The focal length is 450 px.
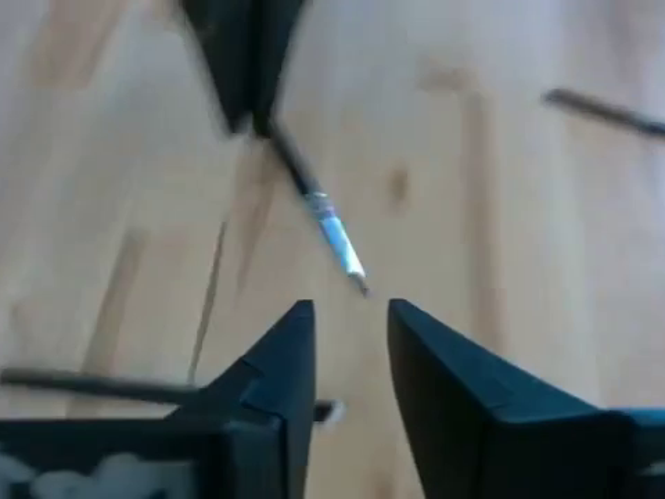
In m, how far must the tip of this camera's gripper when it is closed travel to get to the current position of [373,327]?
0.091

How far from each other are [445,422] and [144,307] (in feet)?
0.507

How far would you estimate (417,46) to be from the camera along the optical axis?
0.271 metres

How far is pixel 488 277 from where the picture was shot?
8.40 inches

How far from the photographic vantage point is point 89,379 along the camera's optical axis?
0.177 meters

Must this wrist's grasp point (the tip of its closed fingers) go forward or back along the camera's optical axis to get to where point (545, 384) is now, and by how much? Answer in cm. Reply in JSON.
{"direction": "back", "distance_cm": 4.2}

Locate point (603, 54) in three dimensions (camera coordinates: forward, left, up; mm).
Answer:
(283, -168, 121)

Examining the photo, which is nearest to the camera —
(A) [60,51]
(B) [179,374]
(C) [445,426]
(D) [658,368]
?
(C) [445,426]

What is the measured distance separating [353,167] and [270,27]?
8.8cm

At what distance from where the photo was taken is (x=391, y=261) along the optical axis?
21.2 cm

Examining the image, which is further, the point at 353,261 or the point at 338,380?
the point at 353,261

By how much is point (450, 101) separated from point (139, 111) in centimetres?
17.0

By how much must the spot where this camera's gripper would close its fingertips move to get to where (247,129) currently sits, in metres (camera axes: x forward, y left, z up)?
(0.064, 0.040, 0.064)

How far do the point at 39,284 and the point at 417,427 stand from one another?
0.179m

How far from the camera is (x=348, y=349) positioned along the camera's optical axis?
7.61 inches

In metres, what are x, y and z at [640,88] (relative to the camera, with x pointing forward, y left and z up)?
(0.274, -0.185, 0.097)

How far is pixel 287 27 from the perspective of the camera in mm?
162

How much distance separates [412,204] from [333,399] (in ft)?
0.332

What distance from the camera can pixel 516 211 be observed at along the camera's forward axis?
0.230 m

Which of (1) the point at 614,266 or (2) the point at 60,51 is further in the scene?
(2) the point at 60,51

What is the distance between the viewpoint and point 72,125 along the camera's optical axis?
8.87 inches

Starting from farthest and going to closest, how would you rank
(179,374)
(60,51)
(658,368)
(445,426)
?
(60,51) → (658,368) → (179,374) → (445,426)

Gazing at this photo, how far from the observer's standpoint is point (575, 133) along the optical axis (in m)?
0.255

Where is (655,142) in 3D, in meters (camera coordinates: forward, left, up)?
(0.258, -0.182, 0.061)

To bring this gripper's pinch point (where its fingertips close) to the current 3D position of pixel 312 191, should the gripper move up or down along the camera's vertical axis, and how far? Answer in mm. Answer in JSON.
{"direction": "up", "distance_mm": 46}

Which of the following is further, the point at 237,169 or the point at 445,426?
the point at 237,169

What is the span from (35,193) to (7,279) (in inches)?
1.71
